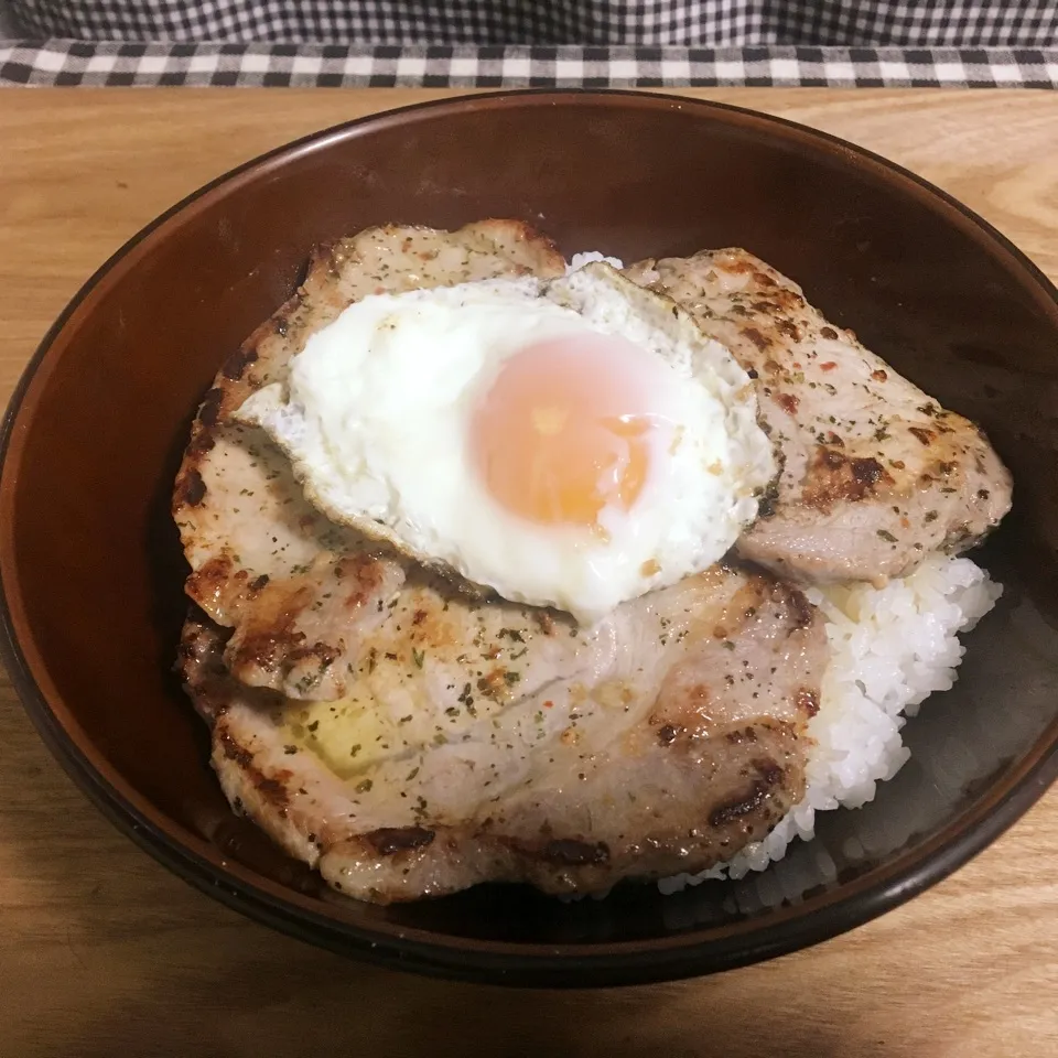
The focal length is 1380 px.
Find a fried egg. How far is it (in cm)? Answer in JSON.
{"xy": [527, 435], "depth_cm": 26.4}
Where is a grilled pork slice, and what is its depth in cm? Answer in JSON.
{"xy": [529, 740], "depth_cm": 25.5}
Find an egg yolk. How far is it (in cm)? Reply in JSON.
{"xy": [568, 429], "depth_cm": 26.5}
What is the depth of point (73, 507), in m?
0.265
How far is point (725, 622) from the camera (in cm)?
26.7
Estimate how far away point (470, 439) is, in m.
0.268
